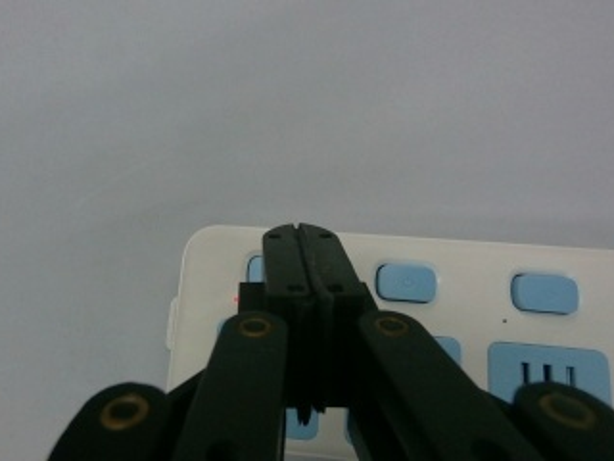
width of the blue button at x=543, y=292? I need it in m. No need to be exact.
0.01 m

